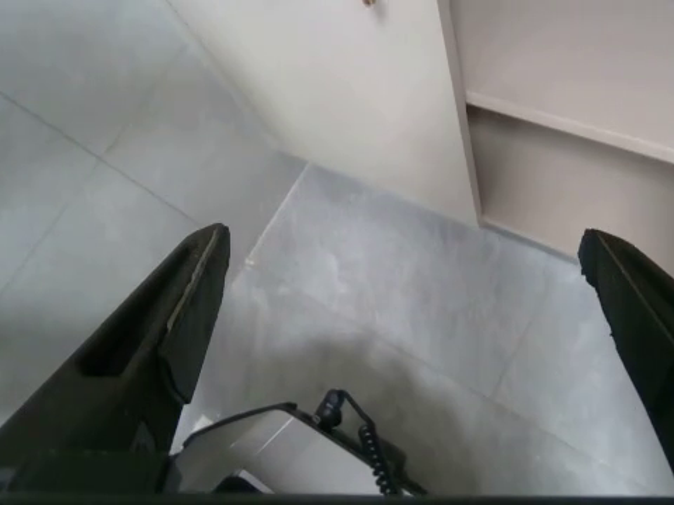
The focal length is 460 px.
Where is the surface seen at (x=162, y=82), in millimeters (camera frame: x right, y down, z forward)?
(-252, -248, 688)

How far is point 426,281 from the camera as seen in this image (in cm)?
81.0

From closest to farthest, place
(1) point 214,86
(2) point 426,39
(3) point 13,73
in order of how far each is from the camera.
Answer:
1. (2) point 426,39
2. (3) point 13,73
3. (1) point 214,86

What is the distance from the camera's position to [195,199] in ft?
2.74

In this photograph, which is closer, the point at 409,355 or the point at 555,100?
the point at 555,100

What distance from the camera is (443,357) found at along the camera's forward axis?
77.4 centimetres

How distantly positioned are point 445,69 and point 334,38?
127 mm

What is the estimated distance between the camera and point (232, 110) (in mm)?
811

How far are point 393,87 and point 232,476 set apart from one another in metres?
0.53

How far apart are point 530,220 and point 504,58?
12.73 inches

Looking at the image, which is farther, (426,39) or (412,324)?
(412,324)

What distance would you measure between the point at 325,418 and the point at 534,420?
0.34 meters

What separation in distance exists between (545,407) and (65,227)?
30.10 inches

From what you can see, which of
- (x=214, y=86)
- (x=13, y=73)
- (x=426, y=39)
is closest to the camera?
(x=426, y=39)

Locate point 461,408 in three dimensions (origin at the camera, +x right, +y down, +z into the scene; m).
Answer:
(0.205, 0.258, 0.742)

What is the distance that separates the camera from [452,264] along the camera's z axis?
31.70 inches

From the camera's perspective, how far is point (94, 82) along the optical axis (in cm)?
61.7

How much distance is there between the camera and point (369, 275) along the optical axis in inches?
33.43

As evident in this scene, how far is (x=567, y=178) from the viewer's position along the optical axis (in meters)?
0.72

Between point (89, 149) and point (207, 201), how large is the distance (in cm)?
22.9

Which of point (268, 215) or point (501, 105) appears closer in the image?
point (501, 105)

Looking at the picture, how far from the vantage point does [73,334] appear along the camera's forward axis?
0.76 meters

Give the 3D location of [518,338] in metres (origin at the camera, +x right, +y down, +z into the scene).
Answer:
(0.300, 0.143, 0.738)
